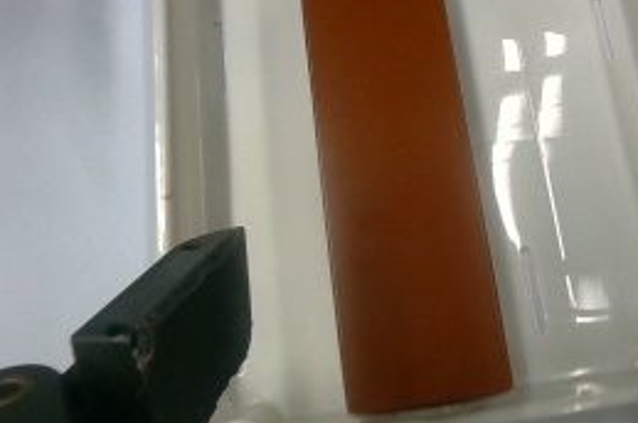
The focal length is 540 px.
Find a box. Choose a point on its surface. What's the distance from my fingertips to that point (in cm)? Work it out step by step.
Where the fingertips would meet: at (443, 266), depth ~ 11.2 cm
Box: at (397, 173), depth ~ 16.7 cm
Ahead = object depth - fingertip depth = 16.7 - 11.2 = 5.5 cm
Right of the fingertips ~ -1.0 cm
Down from the fingertips ~ -2.6 cm
Distance = sqrt(ahead**2 + right**2 + down**2) = sqrt(5.5**2 + (-1.0)**2 + (-2.6)**2) = 6.2 cm
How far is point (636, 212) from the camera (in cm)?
22.7
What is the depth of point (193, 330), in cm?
7.4
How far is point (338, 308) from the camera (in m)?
0.159
